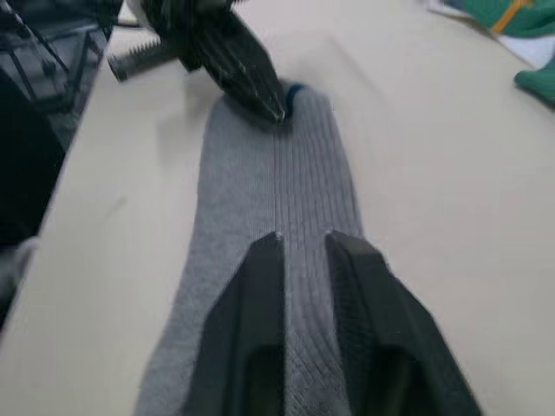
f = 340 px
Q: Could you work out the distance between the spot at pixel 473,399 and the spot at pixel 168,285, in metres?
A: 0.118
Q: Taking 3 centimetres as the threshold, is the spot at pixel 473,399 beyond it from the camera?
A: yes
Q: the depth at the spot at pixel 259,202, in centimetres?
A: 16.0
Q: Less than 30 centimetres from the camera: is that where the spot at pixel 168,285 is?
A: yes
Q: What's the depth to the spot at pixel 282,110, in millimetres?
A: 183
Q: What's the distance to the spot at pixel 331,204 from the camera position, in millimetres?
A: 154
